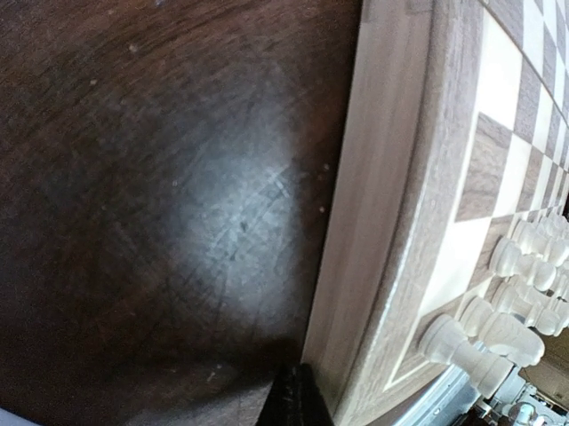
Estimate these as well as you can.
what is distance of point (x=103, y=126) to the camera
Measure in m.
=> 0.045 meters
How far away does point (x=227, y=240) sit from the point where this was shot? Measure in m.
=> 0.068 meters
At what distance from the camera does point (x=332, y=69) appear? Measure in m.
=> 0.066 meters
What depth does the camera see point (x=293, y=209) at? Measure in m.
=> 0.074 meters
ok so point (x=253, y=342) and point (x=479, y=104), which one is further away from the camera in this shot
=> Point (x=253, y=342)
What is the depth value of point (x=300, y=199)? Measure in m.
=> 0.074 meters
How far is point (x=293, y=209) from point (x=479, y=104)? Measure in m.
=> 0.055 meters
